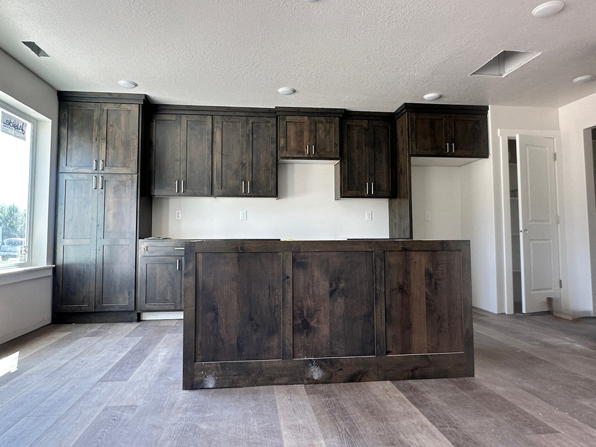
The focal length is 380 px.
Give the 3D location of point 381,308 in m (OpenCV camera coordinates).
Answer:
(0.54, 0.55, 2.51)

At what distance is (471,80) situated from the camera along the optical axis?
3929 mm

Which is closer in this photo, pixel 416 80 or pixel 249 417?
pixel 249 417

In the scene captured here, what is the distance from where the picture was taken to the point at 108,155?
4238mm

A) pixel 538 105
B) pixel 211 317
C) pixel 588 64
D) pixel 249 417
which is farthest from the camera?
pixel 538 105

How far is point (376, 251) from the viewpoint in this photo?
8.33 feet

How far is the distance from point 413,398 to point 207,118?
12.4ft

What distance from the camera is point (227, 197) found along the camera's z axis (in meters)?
4.90

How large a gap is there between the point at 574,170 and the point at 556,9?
8.79 ft

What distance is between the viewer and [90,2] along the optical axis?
249 centimetres

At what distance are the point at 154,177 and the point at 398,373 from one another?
136 inches

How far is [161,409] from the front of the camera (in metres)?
2.05

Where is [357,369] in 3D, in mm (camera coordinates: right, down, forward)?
(374, 924, 2466)

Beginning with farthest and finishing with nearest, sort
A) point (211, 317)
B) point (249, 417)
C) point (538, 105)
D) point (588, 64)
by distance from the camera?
point (538, 105) → point (588, 64) → point (211, 317) → point (249, 417)

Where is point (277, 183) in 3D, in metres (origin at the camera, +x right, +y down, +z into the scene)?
(-0.26, -0.52, 4.91)

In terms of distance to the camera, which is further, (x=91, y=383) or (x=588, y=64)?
(x=588, y=64)

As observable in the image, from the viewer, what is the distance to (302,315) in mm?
2446

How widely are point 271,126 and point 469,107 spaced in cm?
248

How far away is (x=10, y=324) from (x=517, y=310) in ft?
17.7

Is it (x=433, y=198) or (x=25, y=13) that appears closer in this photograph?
(x=25, y=13)

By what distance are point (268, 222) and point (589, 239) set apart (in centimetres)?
382

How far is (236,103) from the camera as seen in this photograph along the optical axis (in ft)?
15.0

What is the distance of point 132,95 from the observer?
426 centimetres
